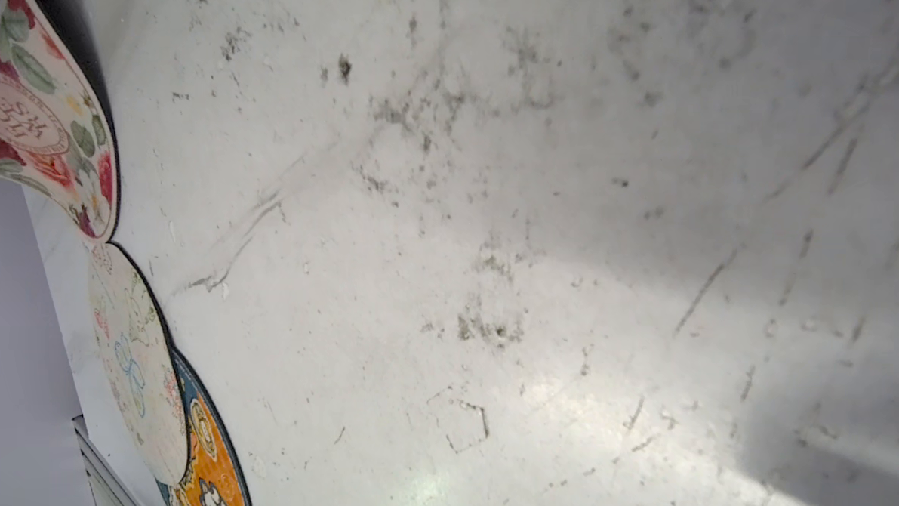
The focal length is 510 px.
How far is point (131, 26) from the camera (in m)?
0.246
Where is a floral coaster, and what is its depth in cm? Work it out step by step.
Location: (130, 331)
Edges: (104, 243), (171, 485)
Apparent size = sqrt((171 - 104)^2 + (485 - 243)^2) = 251 px
Actual size: about 17.0 cm
Distance from the camera = focal length * actual size / apparent size = 510 * 17.0 / 251 = 34.5 cm
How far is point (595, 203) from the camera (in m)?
0.117
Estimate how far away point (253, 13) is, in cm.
18.2
